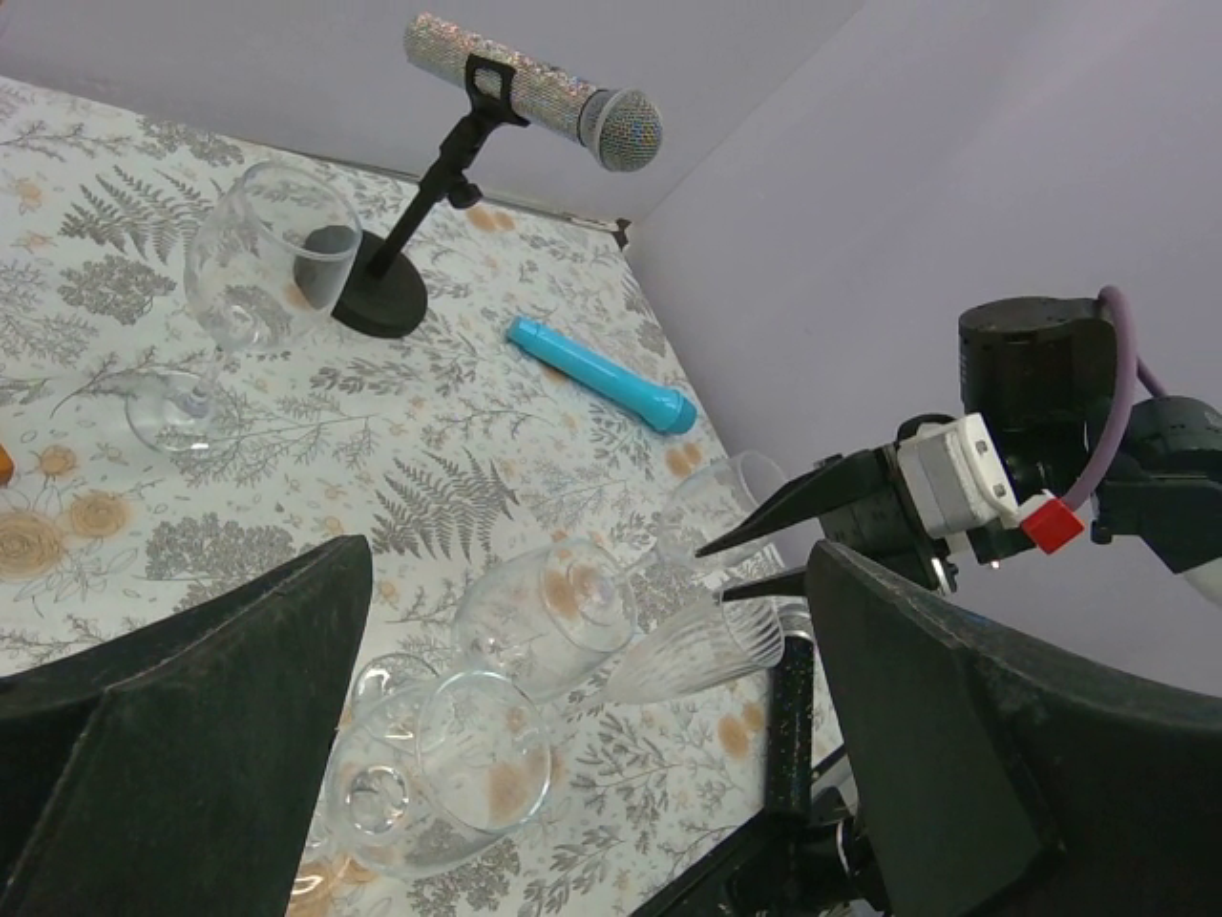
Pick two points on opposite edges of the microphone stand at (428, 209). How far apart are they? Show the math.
Physical size ≈ 24.6 cm
Edges: (361, 333), (508, 65)
Apparent size = √((508 - 361)² + (333 - 65)²) = 306 px
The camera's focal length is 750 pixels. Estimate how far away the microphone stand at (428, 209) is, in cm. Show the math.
Distance = focal length × physical size / apparent size = 750 × 24.6 / 306 = 60.3 cm
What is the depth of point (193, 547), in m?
0.454
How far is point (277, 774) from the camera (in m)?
0.108
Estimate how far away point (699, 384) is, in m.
1.026
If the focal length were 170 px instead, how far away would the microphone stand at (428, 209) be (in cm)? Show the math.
Distance = focal length × physical size / apparent size = 170 × 24.6 / 306 = 13.7 cm
